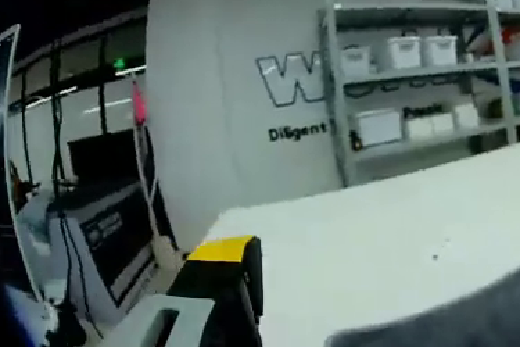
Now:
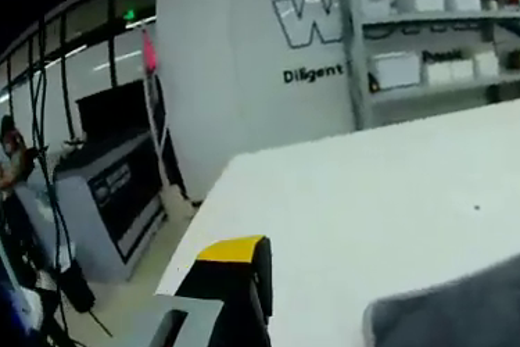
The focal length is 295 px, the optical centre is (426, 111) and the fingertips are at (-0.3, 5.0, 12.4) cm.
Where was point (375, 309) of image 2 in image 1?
[335, 340]
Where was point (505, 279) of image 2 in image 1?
[457, 315]
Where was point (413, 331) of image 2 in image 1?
out of view
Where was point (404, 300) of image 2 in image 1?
[364, 332]
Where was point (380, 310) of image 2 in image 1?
[339, 340]
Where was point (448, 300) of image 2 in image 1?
[405, 332]
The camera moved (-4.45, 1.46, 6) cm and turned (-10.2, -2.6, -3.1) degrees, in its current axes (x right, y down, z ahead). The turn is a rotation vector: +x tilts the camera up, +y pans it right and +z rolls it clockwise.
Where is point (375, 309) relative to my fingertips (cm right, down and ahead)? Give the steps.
In image 1: (335, 340)
Lens distortion: too large to triangulate
Estimated depth ≈ 22.4 cm
Right of the camera ≈ -4.7 cm
Down from the camera ≈ 18.3 cm
From the fingertips = (right, down, depth) - fingertips = (-4.7, 18.3, 22.4) - (-0.3, 5.0, 12.4) = (-4.4, 13.3, 10.0) cm
Is that point where the fingertips would close? no
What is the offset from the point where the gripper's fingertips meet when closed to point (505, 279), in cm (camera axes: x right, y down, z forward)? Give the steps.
In image 1: (457, 315)
Lens distortion: too large to triangulate
Estimated depth ≈ 24.8 cm
Right of the camera ≈ 7.8 cm
Down from the camera ≈ 16.5 cm
From the fingertips = (right, down, depth) - fingertips = (7.8, 16.5, 24.8) - (-0.3, 5.0, 12.4) = (8.1, 11.5, 12.4) cm
Is that point where the fingertips would close? no
